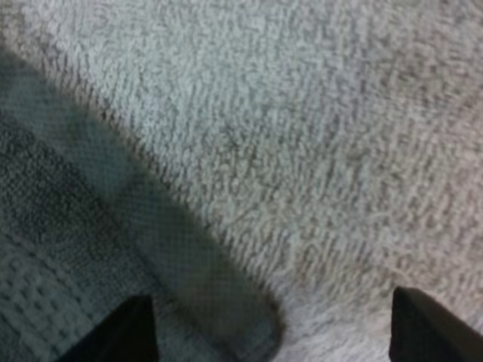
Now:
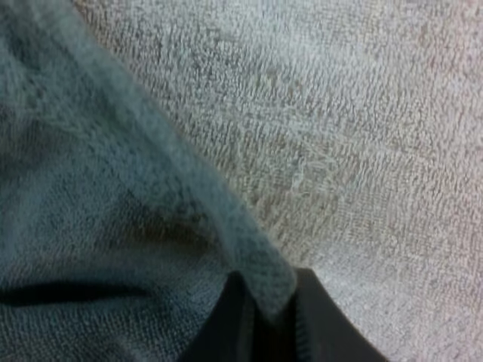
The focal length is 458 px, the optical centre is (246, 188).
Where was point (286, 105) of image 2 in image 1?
[374, 213]
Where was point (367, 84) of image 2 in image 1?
out of view
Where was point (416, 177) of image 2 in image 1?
out of view
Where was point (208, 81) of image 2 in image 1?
[251, 171]
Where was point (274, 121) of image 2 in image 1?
[353, 236]
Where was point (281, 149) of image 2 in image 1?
[361, 277]
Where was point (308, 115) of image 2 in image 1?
[409, 229]
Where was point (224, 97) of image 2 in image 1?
[275, 197]
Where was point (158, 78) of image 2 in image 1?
[171, 165]
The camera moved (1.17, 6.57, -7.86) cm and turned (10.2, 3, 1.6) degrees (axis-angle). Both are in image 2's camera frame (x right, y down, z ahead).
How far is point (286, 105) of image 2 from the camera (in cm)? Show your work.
In image 1: (374, 213)
Lens distortion: small
Without the rotation = (374, 213) rotated by (-10.2, -3, -1.6) degrees = (353, 292)
Disparity in y = 292 - 105 = 187 px
Pixels from centre = 292 - 188 = 104 px
Depth = (focal length × move down - pixels from centre × move ahead) / disparity = (458 × 6.57 - 104 × (-7.86)) / 187 = (3009.06 - (-817.44)) / 187 = 3826.5 / 187 = 20.5 cm
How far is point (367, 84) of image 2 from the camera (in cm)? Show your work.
In image 1: out of view, so can't triangulate
Depth by eye ≈ 20.2 cm
